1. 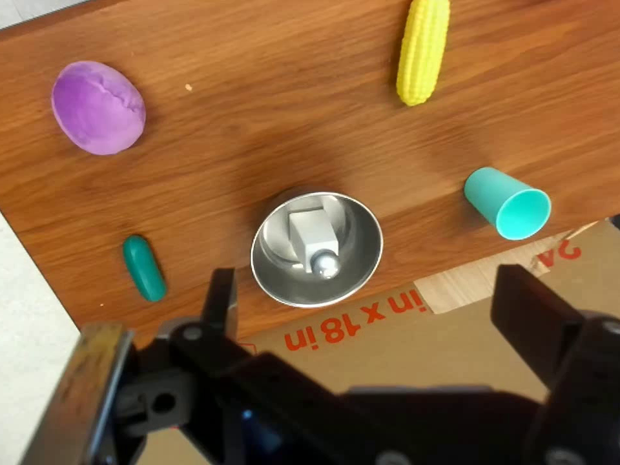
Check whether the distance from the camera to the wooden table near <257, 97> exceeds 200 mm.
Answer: Yes.
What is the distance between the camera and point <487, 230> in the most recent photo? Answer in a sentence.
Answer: The distance from the camera to point <487, 230> in the most recent photo is 514 mm.
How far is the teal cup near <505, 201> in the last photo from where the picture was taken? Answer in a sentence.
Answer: The teal cup near <505, 201> in the last photo appears at a camera distance of 417 mm.
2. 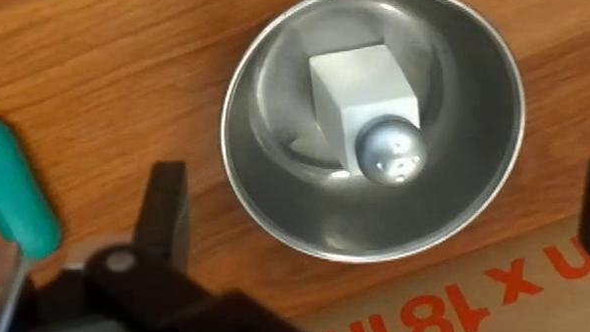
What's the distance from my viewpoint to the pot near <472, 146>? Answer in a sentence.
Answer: Looking through the camera, the pot near <472, 146> is about 326 mm away.
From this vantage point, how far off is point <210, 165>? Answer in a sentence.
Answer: Relative to the camera, point <210, 165> sits at a depth of 344 mm.
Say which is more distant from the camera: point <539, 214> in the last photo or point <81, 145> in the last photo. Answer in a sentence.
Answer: From the camera's viewpoint, the farther of point <539, 214> in the last photo and point <81, 145> in the last photo is point <539, 214> in the last photo.
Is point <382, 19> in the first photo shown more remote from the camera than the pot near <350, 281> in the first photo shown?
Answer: No.
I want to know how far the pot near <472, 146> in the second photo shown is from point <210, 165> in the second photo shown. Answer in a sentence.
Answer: A string stretched from the pot near <472, 146> in the second photo shown to point <210, 165> in the second photo shown would measure 120 mm.
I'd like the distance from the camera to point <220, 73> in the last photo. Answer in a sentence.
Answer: Along the camera's viewing axis, point <220, 73> in the last photo is 324 mm out.
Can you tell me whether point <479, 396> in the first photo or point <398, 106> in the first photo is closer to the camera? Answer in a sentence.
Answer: Looking at point <479, 396> in the first photo and point <398, 106> in the first photo, what sits nearer the lens is point <479, 396> in the first photo.
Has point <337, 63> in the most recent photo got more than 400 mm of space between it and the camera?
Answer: No.
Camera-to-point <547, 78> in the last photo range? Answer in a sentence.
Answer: Measured from the camera, point <547, 78> in the last photo is 345 mm away.
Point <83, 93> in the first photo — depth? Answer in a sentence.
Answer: The depth of point <83, 93> in the first photo is 315 mm.
